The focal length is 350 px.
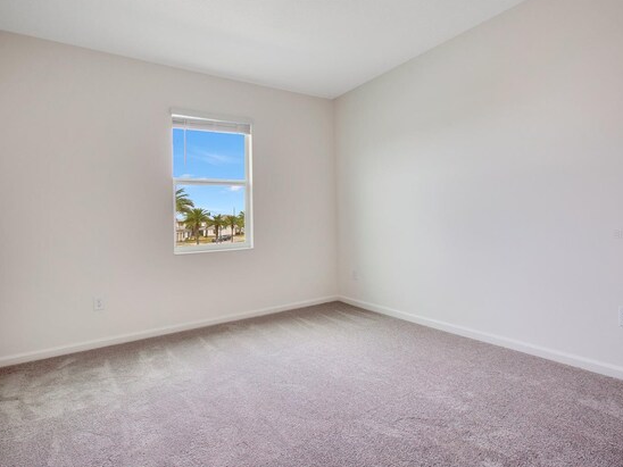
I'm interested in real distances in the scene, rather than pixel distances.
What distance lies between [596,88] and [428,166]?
134cm

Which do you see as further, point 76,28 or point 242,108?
point 242,108

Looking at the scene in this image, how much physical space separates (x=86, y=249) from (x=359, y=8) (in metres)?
2.97

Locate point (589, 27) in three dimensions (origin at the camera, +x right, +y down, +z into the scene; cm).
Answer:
(184, -137, 242)

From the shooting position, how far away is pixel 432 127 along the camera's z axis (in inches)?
135

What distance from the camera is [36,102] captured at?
270 centimetres

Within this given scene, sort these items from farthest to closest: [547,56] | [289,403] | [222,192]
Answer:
[222,192]
[547,56]
[289,403]

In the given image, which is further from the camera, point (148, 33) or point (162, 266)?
point (162, 266)

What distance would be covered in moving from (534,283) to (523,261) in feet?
0.58

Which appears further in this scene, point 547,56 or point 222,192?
point 222,192

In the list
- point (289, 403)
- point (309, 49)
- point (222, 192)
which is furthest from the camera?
point (222, 192)

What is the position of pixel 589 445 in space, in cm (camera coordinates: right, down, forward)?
(129, 99, 169)

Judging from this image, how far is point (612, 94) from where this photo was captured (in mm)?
2357

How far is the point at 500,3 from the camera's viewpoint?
106 inches

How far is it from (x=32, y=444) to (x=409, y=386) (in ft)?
6.92

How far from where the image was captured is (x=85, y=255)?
291 cm

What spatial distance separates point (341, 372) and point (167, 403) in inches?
46.3

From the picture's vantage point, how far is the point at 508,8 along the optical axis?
2.77m

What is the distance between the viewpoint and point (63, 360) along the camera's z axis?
2.65 metres

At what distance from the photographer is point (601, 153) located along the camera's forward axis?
240 cm

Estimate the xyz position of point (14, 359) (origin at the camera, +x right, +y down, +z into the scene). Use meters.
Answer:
(-2.35, 1.00, 2.59)

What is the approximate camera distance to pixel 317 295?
4.48 metres

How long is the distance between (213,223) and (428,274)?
2.32m
